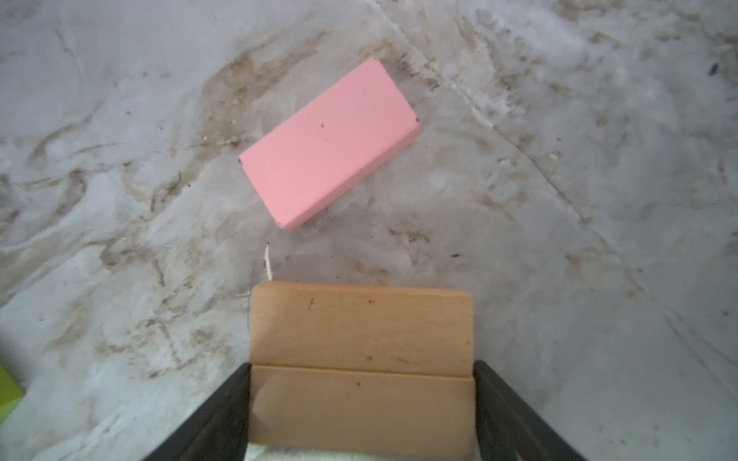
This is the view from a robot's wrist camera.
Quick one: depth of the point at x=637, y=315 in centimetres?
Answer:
9.6
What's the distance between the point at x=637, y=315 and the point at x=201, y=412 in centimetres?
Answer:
14.9
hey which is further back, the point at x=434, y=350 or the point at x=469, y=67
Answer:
point at x=469, y=67
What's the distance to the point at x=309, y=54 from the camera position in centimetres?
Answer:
10.8
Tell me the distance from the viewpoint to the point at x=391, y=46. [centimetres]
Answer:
10.7
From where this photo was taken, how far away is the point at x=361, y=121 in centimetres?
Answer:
9.0
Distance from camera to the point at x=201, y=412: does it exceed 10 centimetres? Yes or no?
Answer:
no
